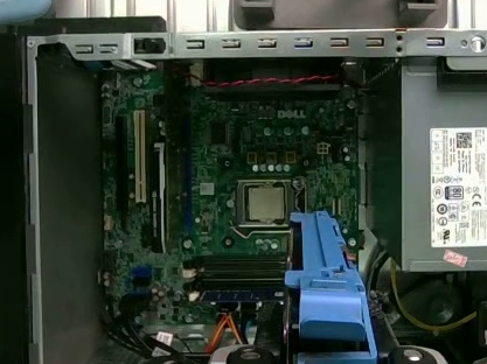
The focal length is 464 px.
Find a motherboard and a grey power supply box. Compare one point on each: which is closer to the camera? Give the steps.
Motherboard: at (255, 195), depth ≈ 43.6 cm
Grey power supply box: at (458, 173), depth ≈ 29.8 cm
Compare the depths: 29.8 < 43.6
Closer: grey power supply box
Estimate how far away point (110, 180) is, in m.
0.438
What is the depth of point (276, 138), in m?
0.439
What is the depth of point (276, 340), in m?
0.123
